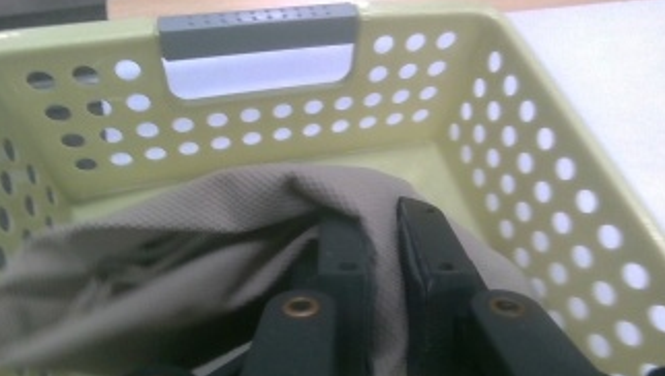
camera range to the spot at pixel (x=23, y=267) (centimeters) ... 10.2
camera range to the spot at pixel (x=500, y=170) (centimeters) ... 20.5
camera range to the spot at pixel (x=279, y=284) (centimeters) ... 10.4
camera range to the spot at pixel (x=331, y=67) (centimeters) ... 20.9
camera range to the spot at pixel (x=9, y=67) (centimeters) ... 15.5
